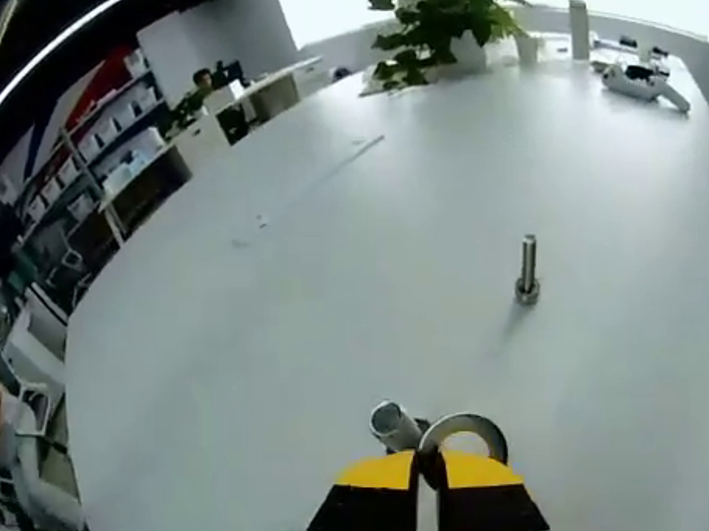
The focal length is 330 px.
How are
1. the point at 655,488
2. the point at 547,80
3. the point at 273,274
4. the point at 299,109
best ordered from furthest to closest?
the point at 299,109, the point at 547,80, the point at 273,274, the point at 655,488

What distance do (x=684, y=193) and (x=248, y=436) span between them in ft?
1.699

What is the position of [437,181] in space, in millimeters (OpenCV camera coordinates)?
(96, -103, 379)

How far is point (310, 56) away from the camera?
346.7 cm

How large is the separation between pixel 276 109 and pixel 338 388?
3.504m

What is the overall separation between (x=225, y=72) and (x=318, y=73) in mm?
1022

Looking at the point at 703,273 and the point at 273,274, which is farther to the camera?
the point at 273,274

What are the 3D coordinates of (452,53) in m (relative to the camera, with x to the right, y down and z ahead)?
(0.194, -0.498, 0.625)

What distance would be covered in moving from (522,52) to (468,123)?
53.3 cm

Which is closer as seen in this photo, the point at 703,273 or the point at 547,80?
the point at 703,273

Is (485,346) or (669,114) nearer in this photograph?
(485,346)

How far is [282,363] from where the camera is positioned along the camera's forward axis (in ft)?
0.889

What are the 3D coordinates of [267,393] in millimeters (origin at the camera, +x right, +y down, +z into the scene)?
(-77, 103, 255)

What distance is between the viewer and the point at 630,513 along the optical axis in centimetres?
9.4

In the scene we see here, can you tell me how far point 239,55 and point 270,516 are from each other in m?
5.777

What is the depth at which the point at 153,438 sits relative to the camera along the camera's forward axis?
0.880ft

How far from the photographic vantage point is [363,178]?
0.446m

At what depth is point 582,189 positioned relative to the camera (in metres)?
0.289

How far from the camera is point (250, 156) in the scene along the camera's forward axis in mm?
753

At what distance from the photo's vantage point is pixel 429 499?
155mm

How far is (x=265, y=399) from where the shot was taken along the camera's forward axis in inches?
9.88

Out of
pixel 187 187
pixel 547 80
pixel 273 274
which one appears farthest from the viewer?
pixel 187 187

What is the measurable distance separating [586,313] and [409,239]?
0.180m
